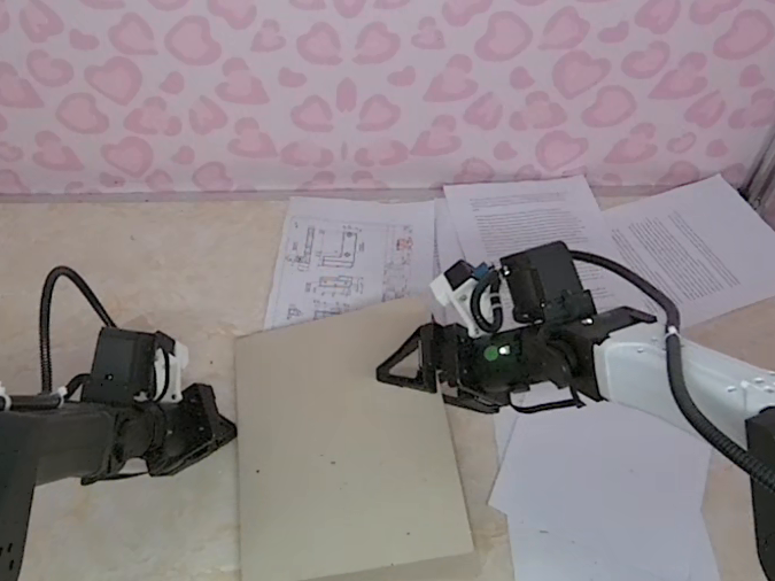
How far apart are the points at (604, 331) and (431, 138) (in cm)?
54.7
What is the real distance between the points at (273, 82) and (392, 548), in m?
0.597
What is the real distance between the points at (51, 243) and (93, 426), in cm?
54.8
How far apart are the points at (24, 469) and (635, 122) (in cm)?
95.4
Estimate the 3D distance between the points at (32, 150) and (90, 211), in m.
0.116
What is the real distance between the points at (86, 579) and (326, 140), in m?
0.640
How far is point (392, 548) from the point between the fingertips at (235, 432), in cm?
21.8
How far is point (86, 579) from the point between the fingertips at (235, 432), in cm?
22.2
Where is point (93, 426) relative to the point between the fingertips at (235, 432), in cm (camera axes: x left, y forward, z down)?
9.5, -28.5, -5.9
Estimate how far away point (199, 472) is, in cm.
94.1
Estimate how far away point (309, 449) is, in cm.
97.0
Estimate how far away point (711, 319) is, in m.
1.094
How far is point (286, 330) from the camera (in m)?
1.091
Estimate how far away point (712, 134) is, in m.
1.193
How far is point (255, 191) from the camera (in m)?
1.267
